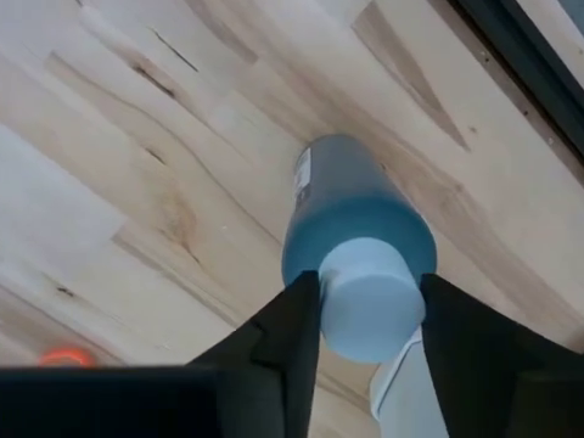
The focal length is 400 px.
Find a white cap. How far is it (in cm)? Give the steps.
Location: (372, 298)
Edges: (323, 301), (421, 297)
Size in pixels = sqrt((421 - 323)^2 + (301 - 297)^2) = 98 px
Physical size: about 2.4 cm
Depth = focal length * physical size / size in pixels = 400 * 2.4 / 98 = 9.8 cm
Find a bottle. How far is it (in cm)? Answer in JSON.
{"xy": [359, 239], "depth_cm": 11.5}
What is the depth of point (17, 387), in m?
0.03
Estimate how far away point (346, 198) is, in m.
0.12
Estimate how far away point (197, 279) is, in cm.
27.1
